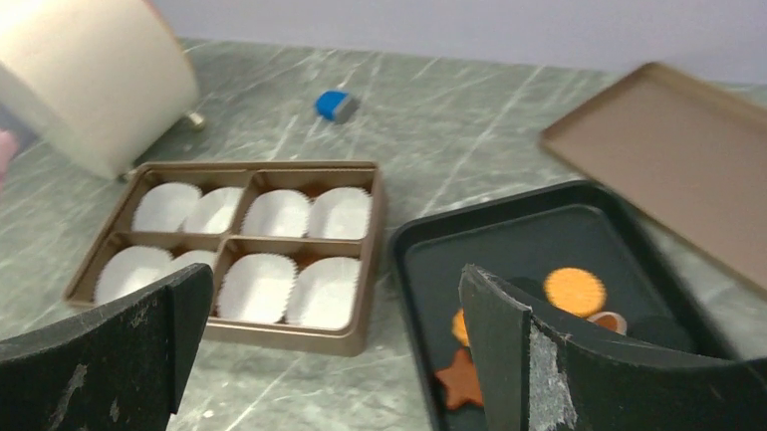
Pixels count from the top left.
Query: Which way, left or right, should the brown star be dragged across the image to reach the orange swirl cookie at pixel [575, 290]?
Result: Right.
Query: Looking at this image, is the brown star placed to the right or the left of the black round cookie at pixel [653, 329]?
Result: Left.
Query: moving the gripper 3 inches forward: do the fingertips end up short of the brown star? Answer yes or no.
Result: No.
